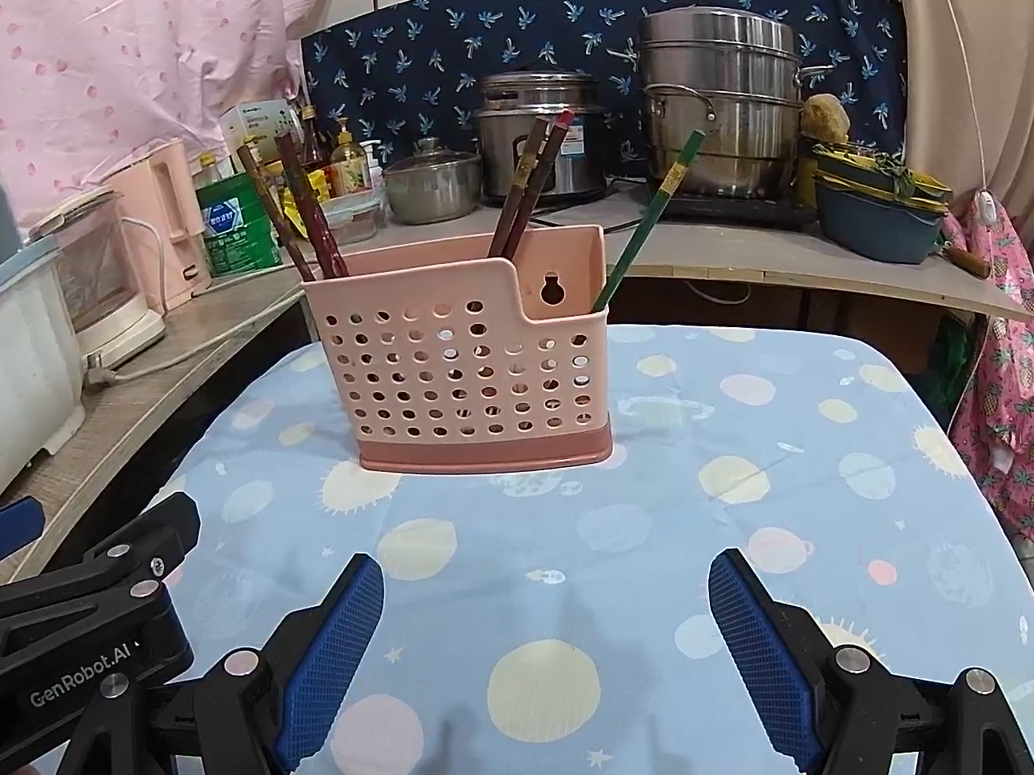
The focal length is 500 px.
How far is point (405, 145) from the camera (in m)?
1.069
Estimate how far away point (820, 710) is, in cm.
6.3
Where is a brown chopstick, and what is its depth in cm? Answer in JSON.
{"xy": [527, 156], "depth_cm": 22.1}
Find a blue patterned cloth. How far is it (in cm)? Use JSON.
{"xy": [403, 69], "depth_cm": 91.1}
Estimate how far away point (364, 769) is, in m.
0.177
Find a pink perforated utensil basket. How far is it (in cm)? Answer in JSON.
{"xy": [465, 361], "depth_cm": 29.3}
